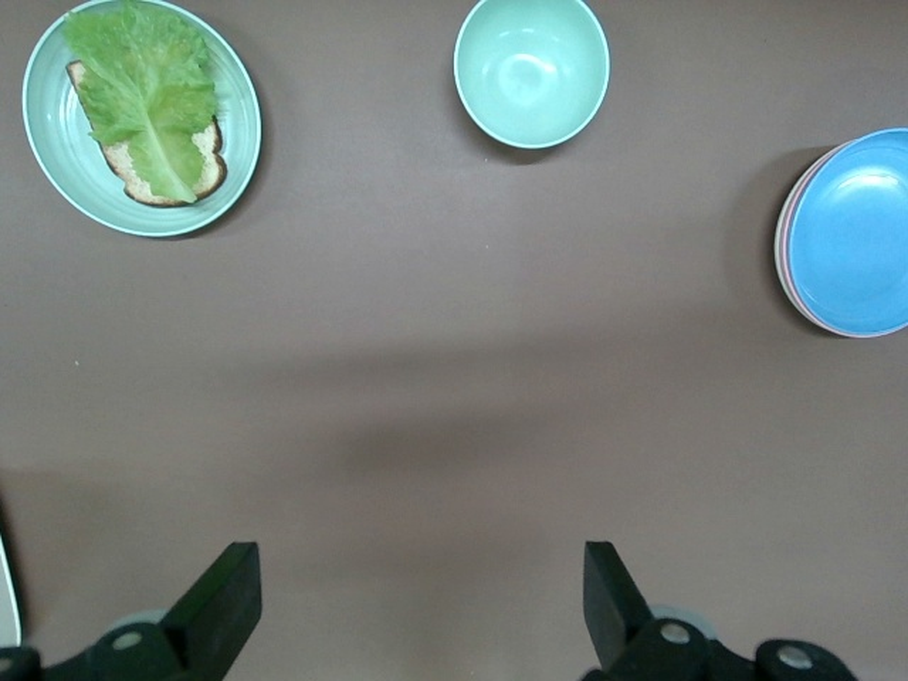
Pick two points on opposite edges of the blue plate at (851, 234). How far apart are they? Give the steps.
Real size ≈ 19.0 cm
Edges: (848, 144), (848, 335)
Apparent size = 335 - 144 = 191 px
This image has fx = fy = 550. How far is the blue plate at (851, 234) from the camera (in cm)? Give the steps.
Distance from the camera = focal length × real size / apparent size = 550 × 19.0 / 191 = 54.7 cm
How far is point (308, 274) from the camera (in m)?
0.54
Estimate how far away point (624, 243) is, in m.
0.55
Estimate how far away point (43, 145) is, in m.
0.48
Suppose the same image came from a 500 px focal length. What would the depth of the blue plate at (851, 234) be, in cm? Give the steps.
Distance from the camera = focal length × real size / apparent size = 500 × 19.0 / 191 = 49.7 cm
